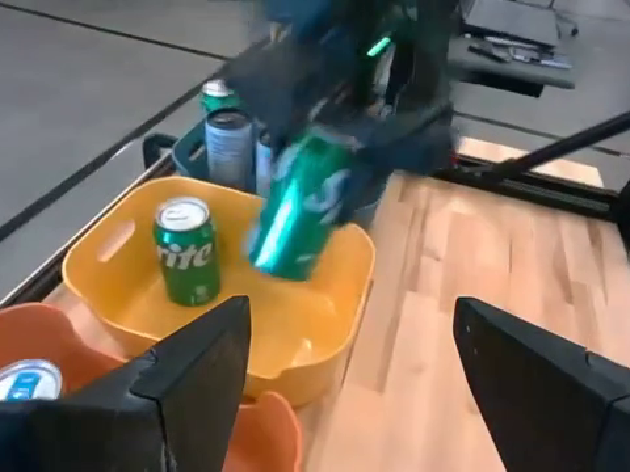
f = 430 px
Let me know the depth of the green can located at (297, 202).
[1] 0.5 m
[2] 0.3 m
-> [2]
What's the camera's distance to point (109, 119)?
[1] 2.4 m
[2] 0.7 m
[3] 0.3 m
[4] 1.2 m
-> [1]
depth of point (557, 104)
[1] 3.1 m
[2] 5.1 m
[3] 8.3 m
-> [1]
Point (557, 104) is how far from the green can located at (297, 202)?
[1] 9.4 m
[2] 5.7 m
[3] 3.5 m
-> [3]
how far between point (109, 119) and point (179, 58)
[1] 1.7 m
[2] 0.9 m
[3] 0.5 m
[4] 0.3 m
-> [2]
Please report the distance between the lens and point (114, 142).
[1] 1.0 m
[2] 2.2 m
-> [2]
Quick one: depth of point (179, 58)?
[1] 9.0 m
[2] 3.1 m
[3] 5.3 m
[4] 15.5 m
-> [2]
How far into the scene is point (591, 36), counting from the camera?
[1] 2.6 m
[2] 4.4 m
[3] 1.0 m
[4] 1.6 m
-> [2]
